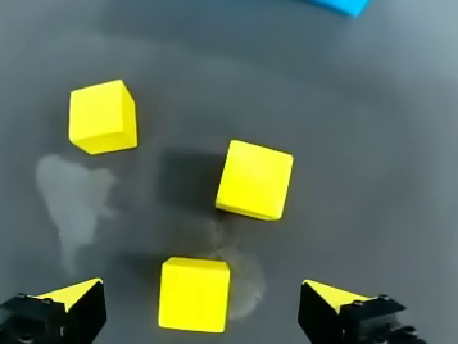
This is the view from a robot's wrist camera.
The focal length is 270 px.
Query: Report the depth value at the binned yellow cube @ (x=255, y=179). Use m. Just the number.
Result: 0.120
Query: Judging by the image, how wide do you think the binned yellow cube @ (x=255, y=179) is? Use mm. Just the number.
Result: 30
